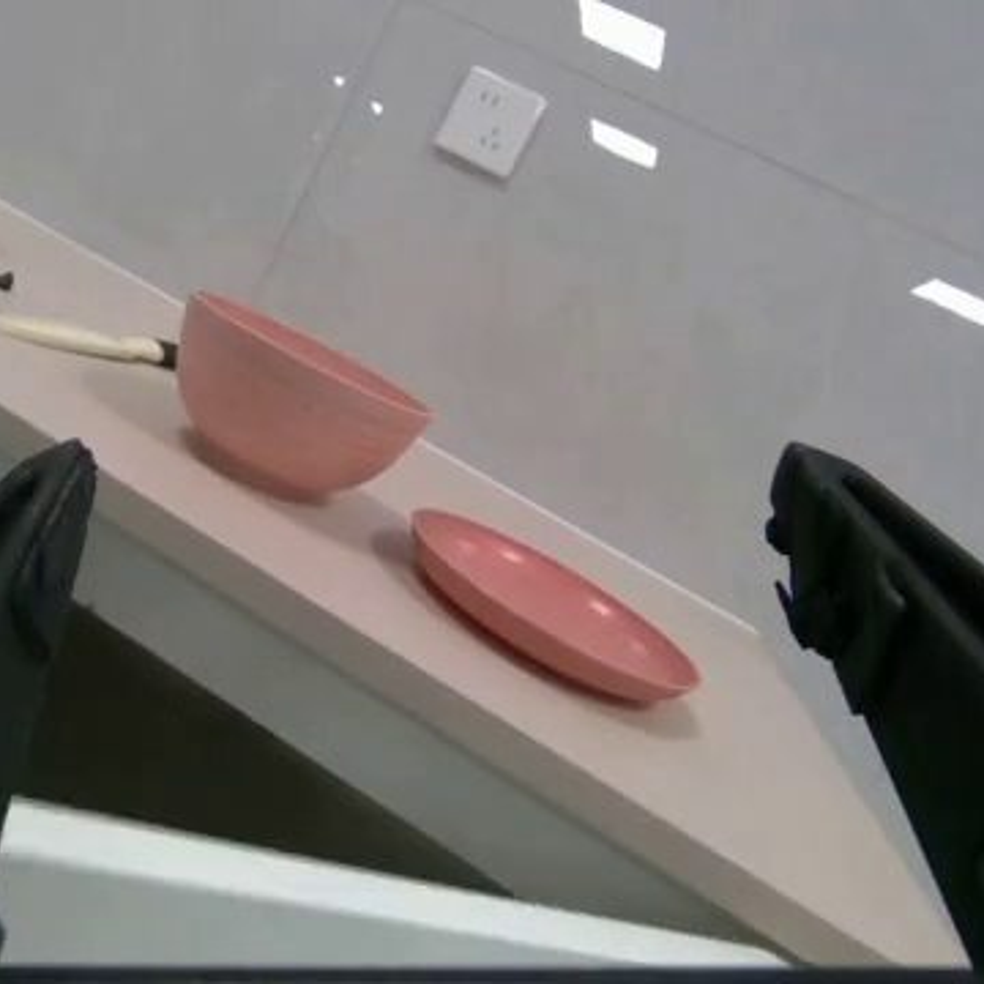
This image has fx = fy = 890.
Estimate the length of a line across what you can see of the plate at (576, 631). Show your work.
Real span ≈ 15.4 cm
Endpoints: (413, 525), (677, 696)
Span in the image = sqrt((677 - 413)^2 + (696 - 525)^2) = 315 px
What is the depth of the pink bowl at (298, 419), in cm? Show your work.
Real span ≈ 11.9 cm
Endpoints: (178, 356), (386, 466)
Span in the image = sqrt((386 - 178)^2 + (466 - 356)^2) = 235 px
Depth = focal length * real span / span in the image = 890 * 11.9 / 235 = 45.1 cm
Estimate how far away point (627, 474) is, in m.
0.888
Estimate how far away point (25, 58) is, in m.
1.050
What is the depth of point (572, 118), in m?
0.863
